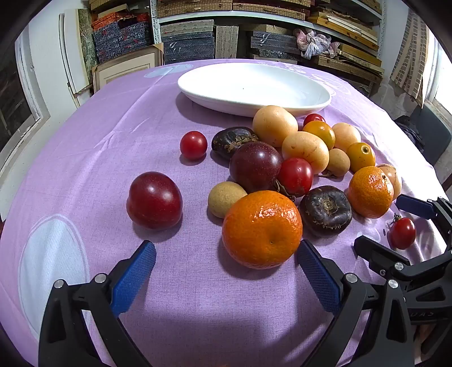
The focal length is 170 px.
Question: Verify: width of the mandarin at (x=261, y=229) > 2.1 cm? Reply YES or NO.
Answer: YES

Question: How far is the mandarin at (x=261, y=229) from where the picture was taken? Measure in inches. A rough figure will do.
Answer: 3 in

